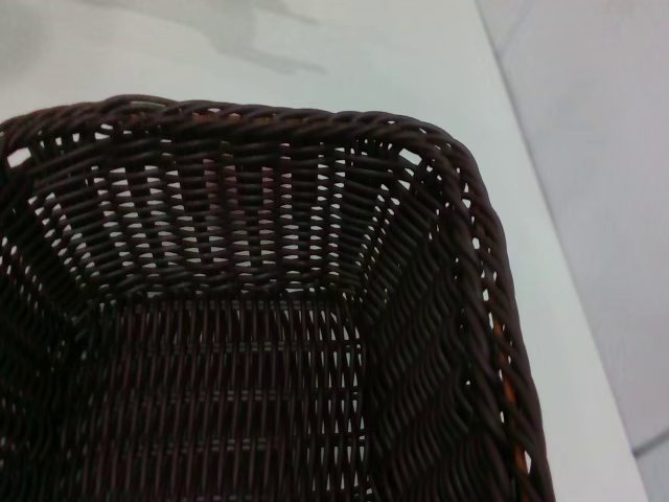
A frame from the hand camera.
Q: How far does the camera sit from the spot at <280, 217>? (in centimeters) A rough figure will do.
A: Around 35 cm.
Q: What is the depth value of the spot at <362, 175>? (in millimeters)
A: Around 333 mm.
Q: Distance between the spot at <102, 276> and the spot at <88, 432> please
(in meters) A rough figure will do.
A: Around 0.08 m.
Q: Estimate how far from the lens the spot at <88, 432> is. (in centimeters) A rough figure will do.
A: Around 33 cm.
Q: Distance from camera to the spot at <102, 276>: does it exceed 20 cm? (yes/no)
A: Yes.
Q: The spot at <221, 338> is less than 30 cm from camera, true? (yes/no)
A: No.
